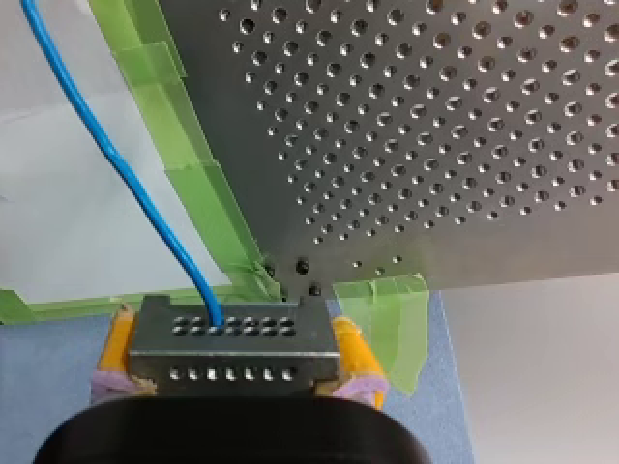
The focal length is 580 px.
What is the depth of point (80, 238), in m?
0.517
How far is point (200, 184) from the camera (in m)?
0.432
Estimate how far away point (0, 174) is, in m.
0.502
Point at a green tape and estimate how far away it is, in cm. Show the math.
Pixel: (385, 304)
Endpoints: (379, 279), (391, 382)
Span in the image = √((391 - 379)² + (382 - 279)²) = 104 px
Actual span ≈ 8.0 cm
Depth = focal length · actual span / span in the image = 580 · 8.0 / 104 = 44.6 cm
